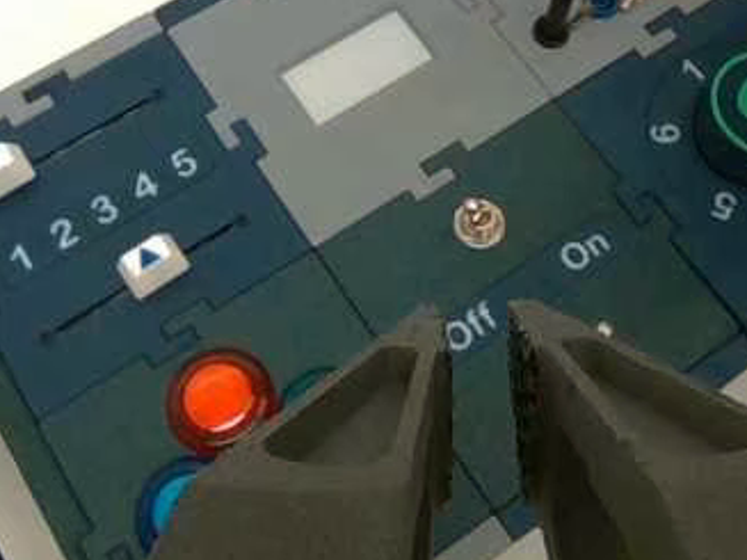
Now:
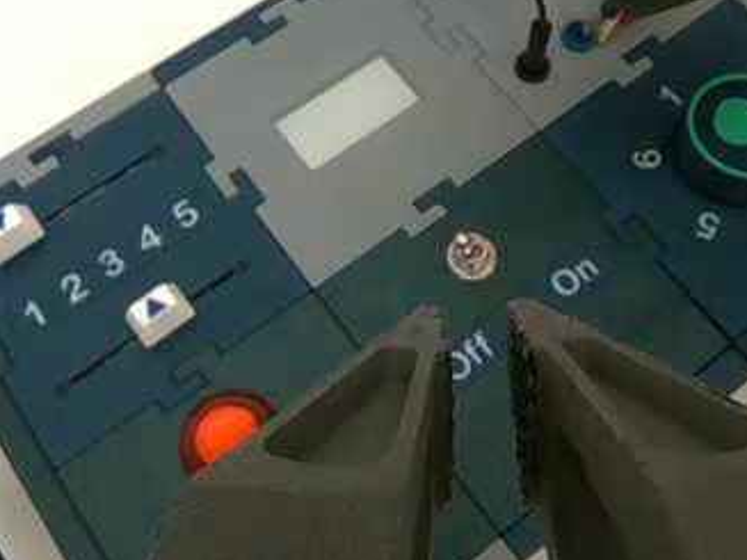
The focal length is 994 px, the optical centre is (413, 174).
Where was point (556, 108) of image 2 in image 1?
[574, 75]
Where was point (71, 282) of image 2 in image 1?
[62, 227]
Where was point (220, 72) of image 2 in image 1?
[225, 17]
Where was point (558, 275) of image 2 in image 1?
[567, 248]
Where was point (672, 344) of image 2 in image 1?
[681, 325]
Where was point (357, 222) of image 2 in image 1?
[362, 182]
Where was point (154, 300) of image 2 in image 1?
[147, 250]
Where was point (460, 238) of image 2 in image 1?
[469, 205]
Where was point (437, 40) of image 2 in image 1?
out of view
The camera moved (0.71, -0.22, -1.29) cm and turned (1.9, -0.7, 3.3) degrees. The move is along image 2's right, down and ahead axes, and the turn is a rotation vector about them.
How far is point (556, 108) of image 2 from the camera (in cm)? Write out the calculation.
Match in image 1: (574, 75)
Lens distortion: small
Without the rotation = (574, 75) rotated by (-1.9, 0.7, -3.3) degrees = (581, 99)
Shift in x = 581 − 556 = 25 px
Pixels from centre = 581 − 413 = 168 px
Depth = (focal length × move right − pixels from centre × move ahead) / shift = (994 × 0.71 − 168 × (-1.29)) / 25 = (705.74 − (-216.72)) / 25 = 922.46 / 25 = 36.9 cm
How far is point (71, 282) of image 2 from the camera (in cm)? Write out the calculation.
Match in image 1: (62, 227)
Lens distortion: small
Without the rotation = (62, 227) rotated by (-1.9, 0.7, -3.3) degrees = (79, 280)
Shift in x = 79 − 71 = 8 px, too small to triangulate
Depth by eye ≈ 33.5 cm
